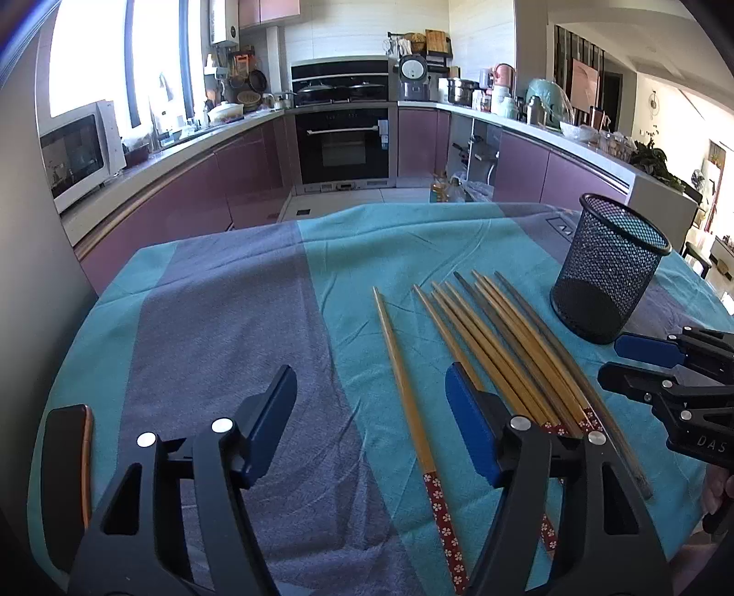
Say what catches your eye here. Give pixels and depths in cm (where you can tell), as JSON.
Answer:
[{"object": "black mesh cup", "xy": [606, 271]}, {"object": "dark phone", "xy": [64, 482]}, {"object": "oven", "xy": [344, 142], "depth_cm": 201.5}]

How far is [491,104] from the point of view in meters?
1.35

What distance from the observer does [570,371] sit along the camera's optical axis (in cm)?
14.9

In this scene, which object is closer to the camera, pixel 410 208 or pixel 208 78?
pixel 410 208

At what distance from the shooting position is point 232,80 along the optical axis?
5.475ft

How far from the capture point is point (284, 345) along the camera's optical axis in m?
0.17

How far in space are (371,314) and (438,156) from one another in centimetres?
228.5

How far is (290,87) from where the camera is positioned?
6.450 ft

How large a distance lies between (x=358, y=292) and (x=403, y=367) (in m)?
0.07

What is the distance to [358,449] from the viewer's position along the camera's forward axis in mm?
123

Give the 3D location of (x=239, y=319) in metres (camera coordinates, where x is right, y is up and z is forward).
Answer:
(-0.094, -0.018, 0.189)

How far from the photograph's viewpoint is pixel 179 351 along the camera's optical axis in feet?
0.54

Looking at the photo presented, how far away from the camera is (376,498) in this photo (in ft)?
0.34

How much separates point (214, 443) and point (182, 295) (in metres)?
0.19

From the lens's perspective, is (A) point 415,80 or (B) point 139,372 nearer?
(B) point 139,372

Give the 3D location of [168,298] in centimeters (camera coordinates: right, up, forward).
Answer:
(-17.5, -0.3, 20.1)

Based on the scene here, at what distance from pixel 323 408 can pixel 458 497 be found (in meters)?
0.08

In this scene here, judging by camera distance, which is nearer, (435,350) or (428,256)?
(435,350)
